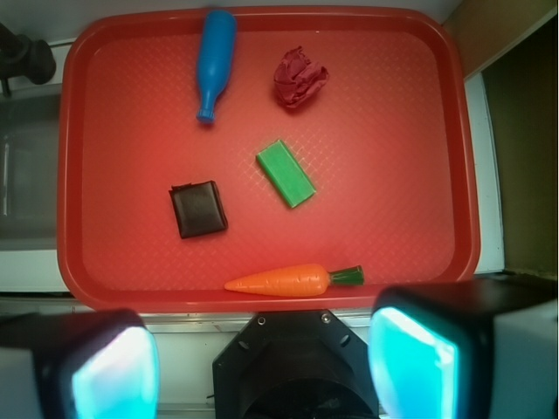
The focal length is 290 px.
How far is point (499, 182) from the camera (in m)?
0.30
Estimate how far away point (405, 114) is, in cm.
30.2
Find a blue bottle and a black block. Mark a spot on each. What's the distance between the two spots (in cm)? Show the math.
Blue bottle: at (214, 63), depth ≈ 27.8 cm
Black block: at (199, 208), depth ≈ 27.4 cm
Offset in the image plane ≈ 14.3 cm
Depth offset = 27.8 − 27.4 = 0.4 cm
Distance = √(offset in the image plane² + depth offset²) = √(14.3² + 0.4²) = 14.3 cm
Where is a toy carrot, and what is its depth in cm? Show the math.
Location: (293, 280)
Edge pixels: (230, 281), (365, 281)
Span in the image = 365 − 230 = 135 px
Physical span ≈ 13.1 cm
Distance = focal length × physical span / span in the image = 290 × 13.1 / 135 = 28.1 cm
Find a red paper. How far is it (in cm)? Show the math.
Location: (300, 78)
Edge pixels: (278, 99), (311, 61)
Span in the image = √((311 − 278)² + (99 − 61)²) = 50 px
Physical span ≈ 4.9 cm
Distance = focal length × physical span / span in the image = 290 × 4.9 / 50 = 28.4 cm
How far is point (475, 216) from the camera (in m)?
0.28
